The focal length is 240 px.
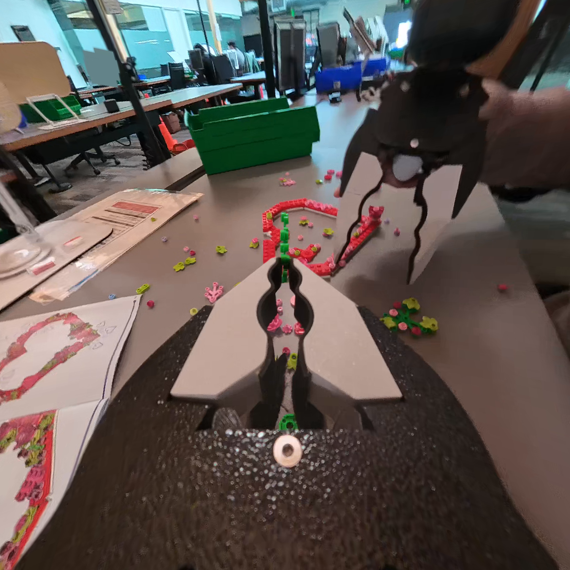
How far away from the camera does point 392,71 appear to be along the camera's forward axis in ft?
5.445

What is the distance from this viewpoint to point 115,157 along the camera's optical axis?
3641 mm

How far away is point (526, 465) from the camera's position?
146mm

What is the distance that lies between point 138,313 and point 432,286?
0.323 meters

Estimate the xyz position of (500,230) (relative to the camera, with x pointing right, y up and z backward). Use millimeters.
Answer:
(283, 72, -314)

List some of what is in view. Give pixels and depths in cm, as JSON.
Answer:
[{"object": "instruction booklet", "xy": [61, 354], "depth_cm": 23.0}]

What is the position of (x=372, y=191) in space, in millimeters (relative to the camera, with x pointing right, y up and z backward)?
(79, 85, -215)

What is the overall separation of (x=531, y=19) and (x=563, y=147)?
1.533 m

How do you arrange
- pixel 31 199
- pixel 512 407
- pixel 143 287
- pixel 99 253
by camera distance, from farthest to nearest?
pixel 31 199
pixel 99 253
pixel 143 287
pixel 512 407

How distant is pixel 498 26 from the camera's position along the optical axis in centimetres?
10.6

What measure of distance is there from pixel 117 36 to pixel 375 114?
7781 mm

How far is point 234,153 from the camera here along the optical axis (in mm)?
544

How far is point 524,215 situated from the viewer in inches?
64.99

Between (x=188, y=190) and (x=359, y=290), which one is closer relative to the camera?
(x=359, y=290)

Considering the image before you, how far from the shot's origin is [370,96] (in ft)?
4.081

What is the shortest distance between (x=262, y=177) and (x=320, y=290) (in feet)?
1.602

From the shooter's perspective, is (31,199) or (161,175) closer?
(161,175)

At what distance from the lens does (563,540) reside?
0.407 ft
